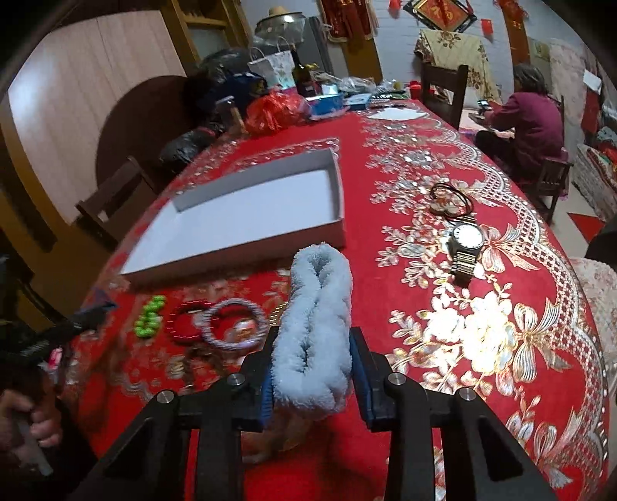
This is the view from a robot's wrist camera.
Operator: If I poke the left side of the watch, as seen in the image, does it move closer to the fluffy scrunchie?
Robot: no
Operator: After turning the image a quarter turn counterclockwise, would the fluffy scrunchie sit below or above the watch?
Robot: below
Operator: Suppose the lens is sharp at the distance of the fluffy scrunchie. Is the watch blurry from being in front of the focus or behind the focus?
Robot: behind the focus
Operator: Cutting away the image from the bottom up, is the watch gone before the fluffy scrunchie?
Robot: no
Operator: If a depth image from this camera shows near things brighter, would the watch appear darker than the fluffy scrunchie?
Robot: yes
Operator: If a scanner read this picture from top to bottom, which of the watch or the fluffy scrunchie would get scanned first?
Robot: the watch
